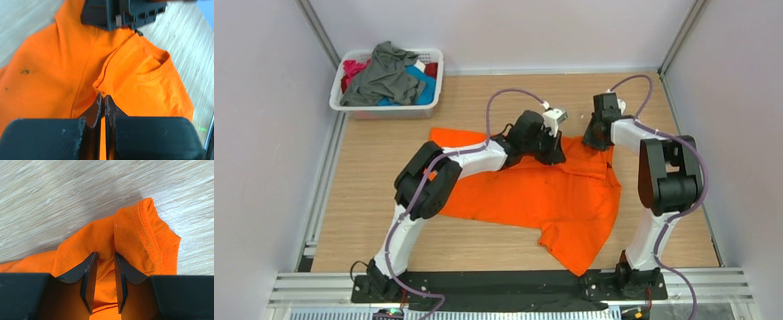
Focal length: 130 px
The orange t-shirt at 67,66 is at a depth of 6.9 inches.
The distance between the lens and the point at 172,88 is 10.2 inches.
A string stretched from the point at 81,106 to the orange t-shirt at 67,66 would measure 2.2 inches.
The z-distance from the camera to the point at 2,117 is 5.4 inches.
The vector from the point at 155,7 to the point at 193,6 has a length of 12.2 inches.
